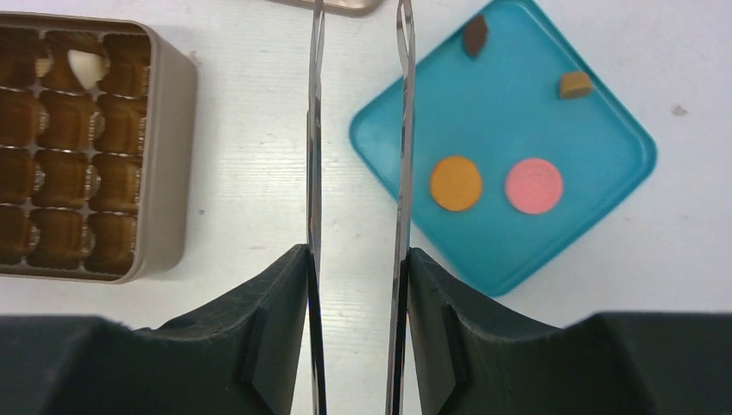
Prompt: Should a centred tool travel towards or away from the left side of the frame to grab the pink cookie located at (x=534, y=186)?
Response: away from

Prompt: To push the teal plate located at (x=494, y=117) aside, should the gripper travel along the left or right part of the frame?
Response: right

Prompt: With the camera held level facing south, which way from centre lies the pink cookie located at (x=534, y=186), west or east?
Response: west

Prompt: Would someone who claims the teal plate located at (x=494, y=117) lies left of the image centre be mistaken?
Response: yes

